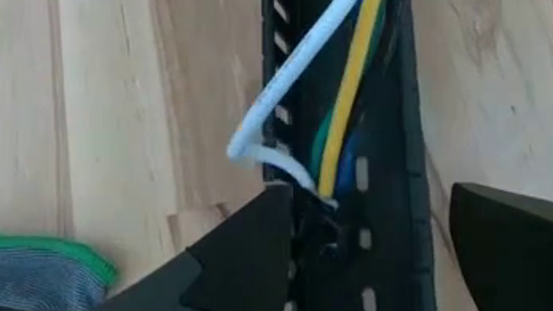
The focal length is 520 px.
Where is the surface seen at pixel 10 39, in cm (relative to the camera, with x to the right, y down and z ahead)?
(-13.4, -5.9, 26.9)

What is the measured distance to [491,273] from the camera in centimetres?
8.6

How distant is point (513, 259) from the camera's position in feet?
0.255

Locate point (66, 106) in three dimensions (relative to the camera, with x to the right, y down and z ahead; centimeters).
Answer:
(-9.9, -2.4, 25.2)

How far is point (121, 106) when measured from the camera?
243mm

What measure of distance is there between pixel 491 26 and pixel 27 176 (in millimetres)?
217

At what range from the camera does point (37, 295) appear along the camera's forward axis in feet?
0.735

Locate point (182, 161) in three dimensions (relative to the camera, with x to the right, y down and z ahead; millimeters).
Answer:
(-40, 2, 229)

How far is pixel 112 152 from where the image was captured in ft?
0.788

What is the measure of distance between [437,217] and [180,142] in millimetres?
113

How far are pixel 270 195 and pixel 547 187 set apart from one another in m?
0.131

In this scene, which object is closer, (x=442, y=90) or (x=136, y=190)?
(x=442, y=90)

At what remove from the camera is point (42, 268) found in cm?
22.2

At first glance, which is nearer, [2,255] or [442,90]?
[442,90]

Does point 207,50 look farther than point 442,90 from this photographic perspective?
Yes

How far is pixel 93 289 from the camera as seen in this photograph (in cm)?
22.0

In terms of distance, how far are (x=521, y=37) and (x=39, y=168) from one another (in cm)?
22.0

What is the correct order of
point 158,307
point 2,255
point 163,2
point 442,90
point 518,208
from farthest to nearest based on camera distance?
point 163,2 → point 2,255 → point 442,90 → point 518,208 → point 158,307

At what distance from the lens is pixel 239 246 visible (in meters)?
0.078

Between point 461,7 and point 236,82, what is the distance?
0.101 m

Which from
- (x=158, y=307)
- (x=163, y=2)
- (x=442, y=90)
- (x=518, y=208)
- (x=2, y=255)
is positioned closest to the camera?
(x=158, y=307)

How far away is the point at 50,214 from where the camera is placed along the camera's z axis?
0.244 metres

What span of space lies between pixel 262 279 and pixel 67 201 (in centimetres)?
18.7
